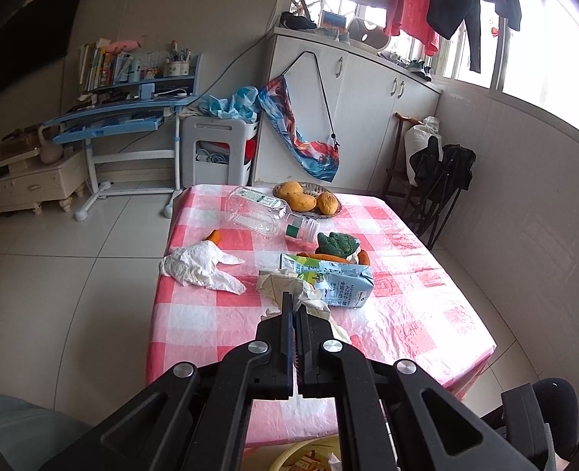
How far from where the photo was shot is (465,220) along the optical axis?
1.236m

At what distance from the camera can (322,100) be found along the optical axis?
3.814 ft

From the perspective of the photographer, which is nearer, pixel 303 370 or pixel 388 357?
pixel 303 370

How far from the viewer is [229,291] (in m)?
0.296

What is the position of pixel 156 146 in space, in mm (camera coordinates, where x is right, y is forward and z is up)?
(-808, 1222, 542)

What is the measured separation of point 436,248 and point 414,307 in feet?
4.329

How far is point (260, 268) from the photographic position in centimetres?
34.4

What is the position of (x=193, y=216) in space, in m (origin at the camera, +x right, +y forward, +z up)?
(-0.175, 0.410, 0.035)

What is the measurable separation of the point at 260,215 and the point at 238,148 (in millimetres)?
887

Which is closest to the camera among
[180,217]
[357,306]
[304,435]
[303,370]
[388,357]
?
[303,370]

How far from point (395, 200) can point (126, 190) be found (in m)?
1.821

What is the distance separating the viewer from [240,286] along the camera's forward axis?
30.7 centimetres

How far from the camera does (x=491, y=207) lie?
1.043 m

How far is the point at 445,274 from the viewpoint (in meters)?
0.402

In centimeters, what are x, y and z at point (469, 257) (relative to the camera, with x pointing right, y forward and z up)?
(115.9, 121.1, -13.8)

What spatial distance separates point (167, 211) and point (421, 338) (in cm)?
120.1

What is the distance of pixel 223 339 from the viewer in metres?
0.238

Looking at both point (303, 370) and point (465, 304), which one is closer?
point (303, 370)

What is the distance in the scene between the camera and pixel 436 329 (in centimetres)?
28.8

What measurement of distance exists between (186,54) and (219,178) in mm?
768

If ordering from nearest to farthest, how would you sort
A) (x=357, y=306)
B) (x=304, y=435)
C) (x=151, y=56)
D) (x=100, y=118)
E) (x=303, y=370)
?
(x=303, y=370) < (x=304, y=435) < (x=357, y=306) < (x=100, y=118) < (x=151, y=56)

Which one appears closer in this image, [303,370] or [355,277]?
[303,370]

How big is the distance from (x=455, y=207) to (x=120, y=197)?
214.0 centimetres
